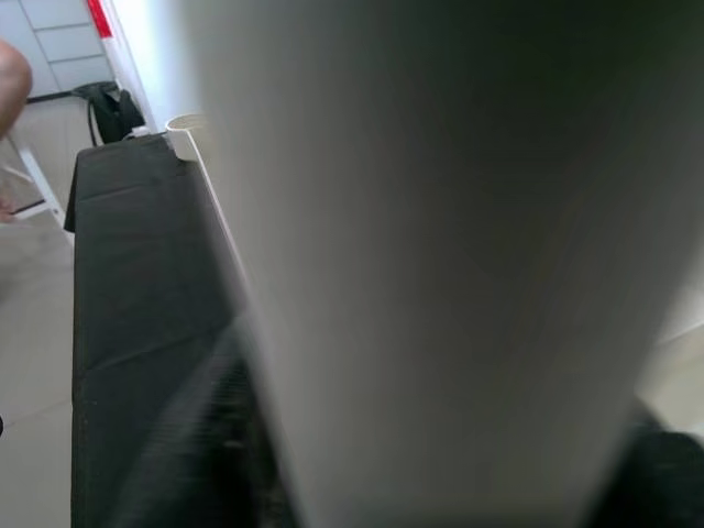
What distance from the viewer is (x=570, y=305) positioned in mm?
48

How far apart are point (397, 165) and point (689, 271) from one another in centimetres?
3.3

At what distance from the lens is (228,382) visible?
6.7 centimetres

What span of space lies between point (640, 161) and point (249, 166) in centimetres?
3.5

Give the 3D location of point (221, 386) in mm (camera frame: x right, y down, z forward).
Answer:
(-19, 19, 66)

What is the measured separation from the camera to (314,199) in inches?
1.76

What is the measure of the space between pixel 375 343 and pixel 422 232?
1.5cm

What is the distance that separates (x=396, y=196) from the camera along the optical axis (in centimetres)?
4.3

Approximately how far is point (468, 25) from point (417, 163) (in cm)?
1.2

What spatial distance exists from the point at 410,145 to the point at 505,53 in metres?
0.010

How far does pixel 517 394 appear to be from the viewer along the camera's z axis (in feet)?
0.177

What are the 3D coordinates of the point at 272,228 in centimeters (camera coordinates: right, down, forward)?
(-0.8, -0.3, 4.7)

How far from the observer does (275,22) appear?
3.5 centimetres

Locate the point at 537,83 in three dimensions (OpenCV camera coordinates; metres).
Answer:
(0.016, -0.015, 0.037)

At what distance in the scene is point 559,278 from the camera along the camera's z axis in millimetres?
46

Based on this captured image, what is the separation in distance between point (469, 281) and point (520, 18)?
0.94 inches

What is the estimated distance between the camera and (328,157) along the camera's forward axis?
42 millimetres

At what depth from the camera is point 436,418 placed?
0.054 metres
